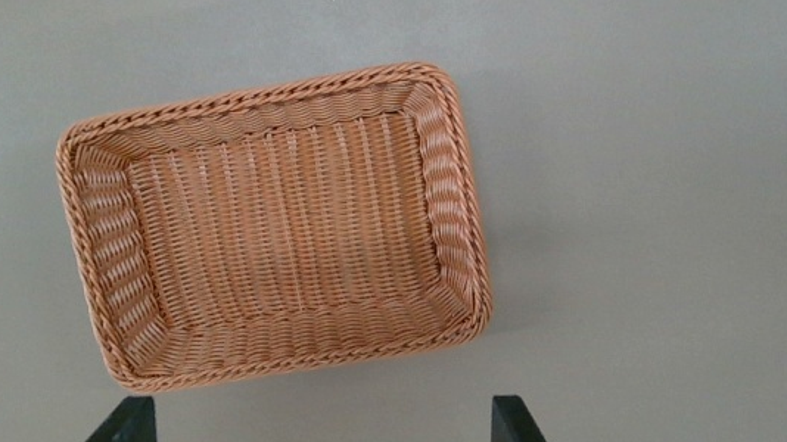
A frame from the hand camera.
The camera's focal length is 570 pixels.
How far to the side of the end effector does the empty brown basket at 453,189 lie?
right 88 millimeters
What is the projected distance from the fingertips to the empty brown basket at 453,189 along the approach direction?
330 millimeters
